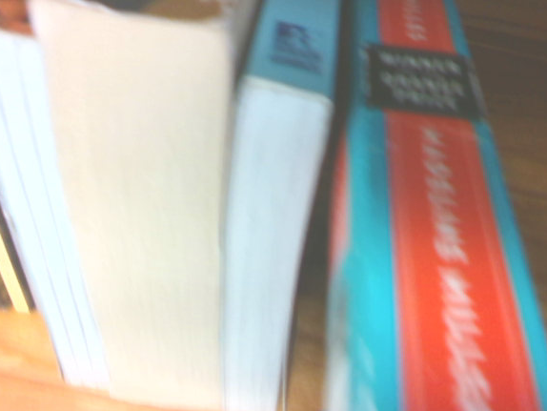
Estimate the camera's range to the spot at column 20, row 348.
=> 0.204 meters.
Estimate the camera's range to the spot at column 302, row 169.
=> 0.116 meters.
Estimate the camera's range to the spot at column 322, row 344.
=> 0.221 meters.
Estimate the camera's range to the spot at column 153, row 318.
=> 0.158 meters.
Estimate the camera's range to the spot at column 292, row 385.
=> 0.208 meters.
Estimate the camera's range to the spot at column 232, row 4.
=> 0.104 meters.
